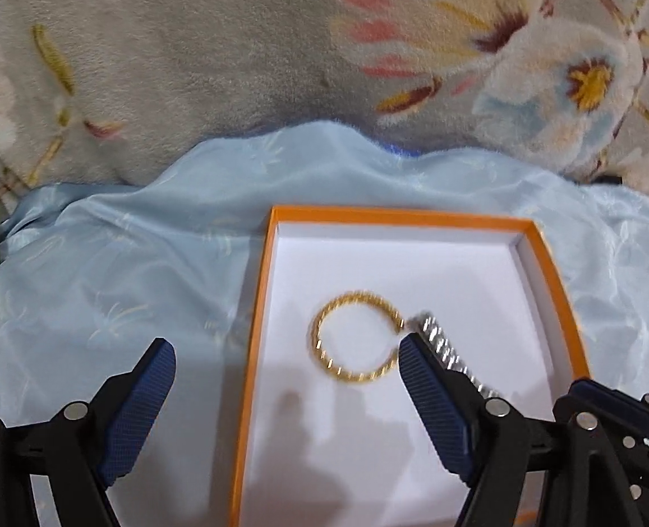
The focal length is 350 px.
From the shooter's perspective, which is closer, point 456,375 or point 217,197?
point 456,375

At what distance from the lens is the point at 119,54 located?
7.25 inches

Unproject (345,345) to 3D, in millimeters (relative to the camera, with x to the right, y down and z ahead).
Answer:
(13, 49, 204)

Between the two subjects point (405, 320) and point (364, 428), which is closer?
point (364, 428)

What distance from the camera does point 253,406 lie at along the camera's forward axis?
0.520 feet

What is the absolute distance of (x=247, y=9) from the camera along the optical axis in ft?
0.60

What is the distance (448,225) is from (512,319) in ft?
0.28

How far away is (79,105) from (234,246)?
0.593 feet

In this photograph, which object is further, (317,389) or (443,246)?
(443,246)

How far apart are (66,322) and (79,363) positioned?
0.04m

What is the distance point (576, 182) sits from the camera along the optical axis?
347mm

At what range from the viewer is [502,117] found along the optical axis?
273mm

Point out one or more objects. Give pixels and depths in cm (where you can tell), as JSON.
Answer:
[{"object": "silver chain bracelet", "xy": [437, 334]}, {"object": "grey floral fleece blanket", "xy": [229, 22], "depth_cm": 18.7}, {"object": "twisted gold bangle", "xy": [316, 340]}, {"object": "orange-rimmed box", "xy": [397, 218], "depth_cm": 23.8}]

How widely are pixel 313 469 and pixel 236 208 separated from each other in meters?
0.18

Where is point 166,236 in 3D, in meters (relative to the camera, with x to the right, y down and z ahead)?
(-0.117, -0.020, 0.238)

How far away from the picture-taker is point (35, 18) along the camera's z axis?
0.441ft

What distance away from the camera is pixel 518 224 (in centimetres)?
24.1

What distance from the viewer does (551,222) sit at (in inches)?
10.09
